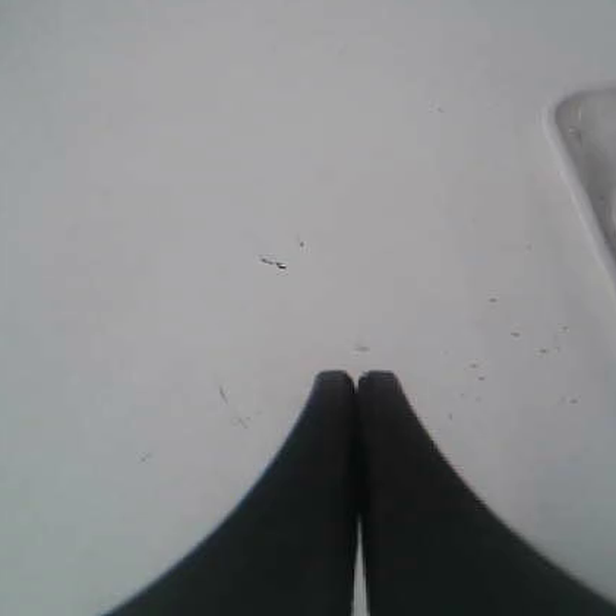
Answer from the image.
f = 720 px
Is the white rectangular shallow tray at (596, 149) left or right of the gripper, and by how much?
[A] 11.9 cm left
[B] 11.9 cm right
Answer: [B]
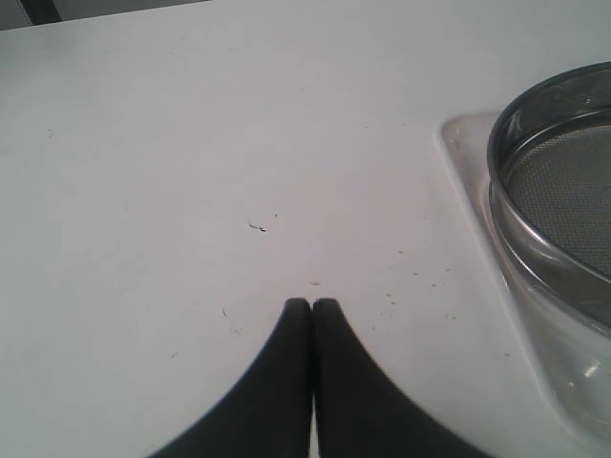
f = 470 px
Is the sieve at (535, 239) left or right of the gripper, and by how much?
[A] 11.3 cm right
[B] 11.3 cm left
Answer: [A]
